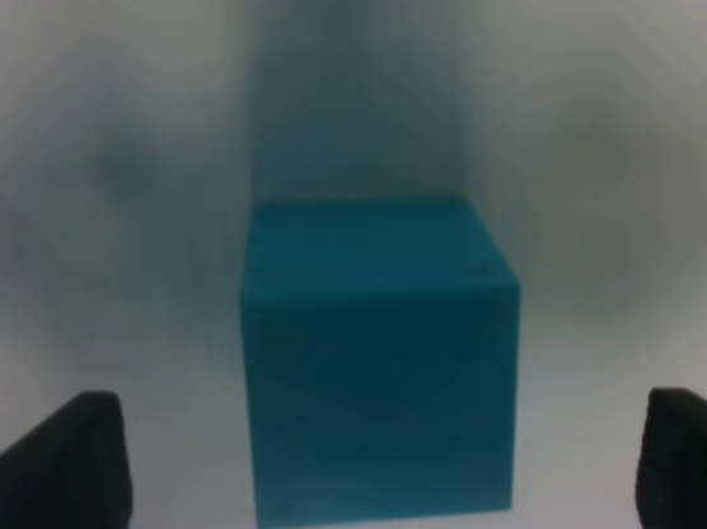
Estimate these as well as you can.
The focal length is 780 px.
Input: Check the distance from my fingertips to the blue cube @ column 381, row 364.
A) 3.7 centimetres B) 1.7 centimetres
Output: B
